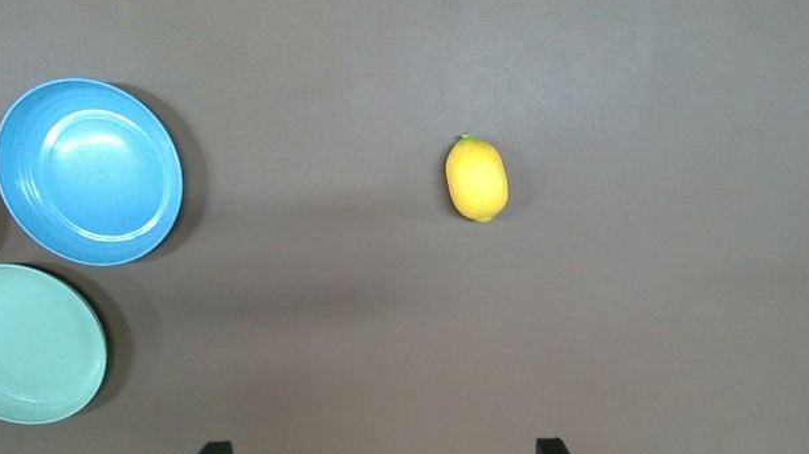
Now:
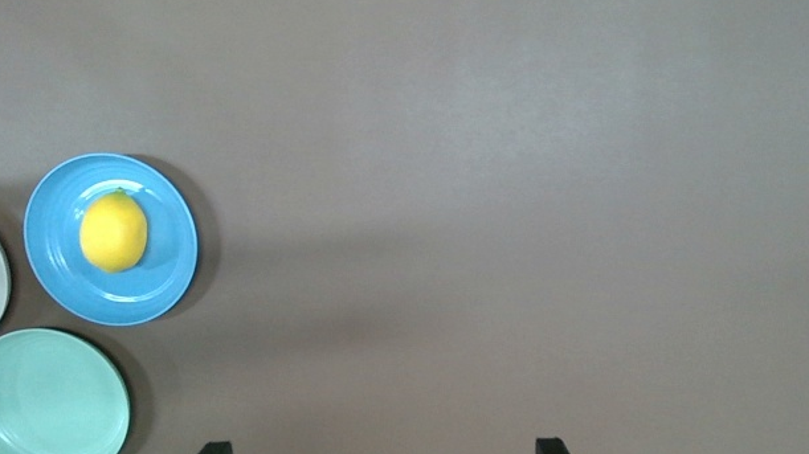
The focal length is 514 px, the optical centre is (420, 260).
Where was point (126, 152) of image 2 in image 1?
[108, 80]
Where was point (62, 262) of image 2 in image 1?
[36, 194]
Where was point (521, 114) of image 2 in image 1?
[531, 66]
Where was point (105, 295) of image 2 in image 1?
[81, 232]
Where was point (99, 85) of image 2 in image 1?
[79, 3]
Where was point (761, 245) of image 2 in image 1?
[765, 219]
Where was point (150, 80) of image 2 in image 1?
[135, 1]
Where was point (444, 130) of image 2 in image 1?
[449, 77]
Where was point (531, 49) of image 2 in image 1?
out of view
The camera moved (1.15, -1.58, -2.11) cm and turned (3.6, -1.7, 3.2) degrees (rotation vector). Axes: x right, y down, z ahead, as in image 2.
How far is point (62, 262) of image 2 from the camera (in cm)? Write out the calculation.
Match in image 1: (36, 194)
Lens distortion: small
With the camera's turn undone = (36, 194) rotated by (-3.6, 1.7, -3.2) degrees = (59, 248)
Disparity in y = 248 - 262 = -14 px
Pixels from centre = 248 - 260 = -12 px
Depth = (focal length * move down - pixels from centre * move ahead) / disparity = (514 * (-1.58) - (-12) * (-2.11)) / (-14) = (-812.12 - 25.32) / (-14) = -837.44 / (-14) = 59.8 cm
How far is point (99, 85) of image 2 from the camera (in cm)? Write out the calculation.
Match in image 1: (79, 3)
Lens distortion: small
With the camera's turn undone = (79, 3) rotated by (-3.6, 1.7, -3.2) degrees = (97, 64)
Disparity in y = 64 - 85 = -21 px
Pixels from centre = 64 - 260 = -196 px
Depth = (focal length * move down - pixels from centre * move ahead) / disparity = (514 * (-1.58) - (-196) * (-2.11)) / (-21) = (-812.12 - 413.56) / (-21) = -1225.68 / (-21) = 58.4 cm
